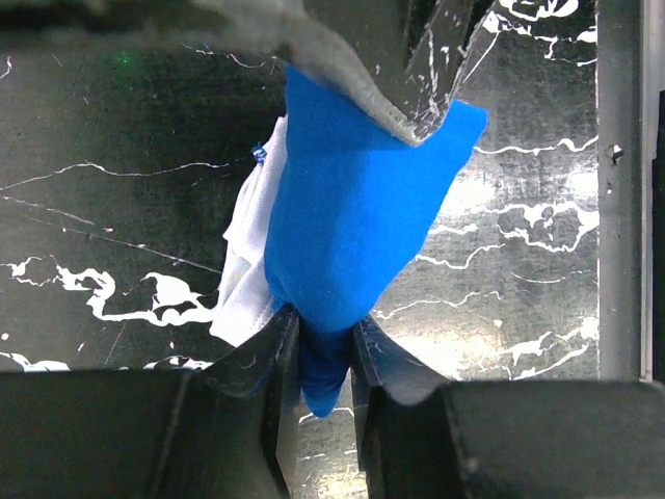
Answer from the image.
**Can you see whether the spot at [327, 344] or the spot at [126, 294] is farther from the camera?**
the spot at [126, 294]

**I'm trying to tell which is farther from the camera, the spot at [120, 474] or the spot at [538, 147].**
the spot at [538, 147]

**Please report the distance between the lens and the spot at [530, 227].**
189mm

**Which is closer: the spot at [47, 340], the spot at [452, 89]?**
the spot at [452, 89]

**Give me the direct distance from the spot at [126, 294] to the spot at [452, 89].**
148mm

**Measure the straight-line distance from the spot at [530, 227] to the spot at [327, 344].**
122mm

**Distance from the spot at [120, 474] to the spot at [538, 147]?**
202mm

